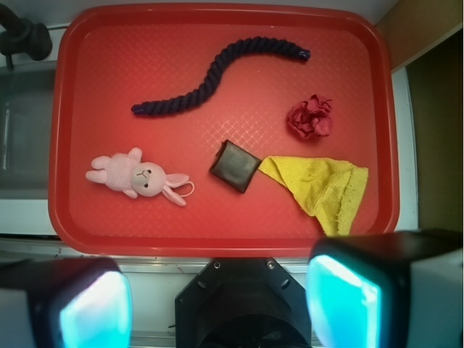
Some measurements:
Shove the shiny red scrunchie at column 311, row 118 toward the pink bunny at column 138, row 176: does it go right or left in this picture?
left
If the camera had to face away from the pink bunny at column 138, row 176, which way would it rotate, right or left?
right
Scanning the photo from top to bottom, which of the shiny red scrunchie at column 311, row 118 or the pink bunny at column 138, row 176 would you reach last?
the pink bunny
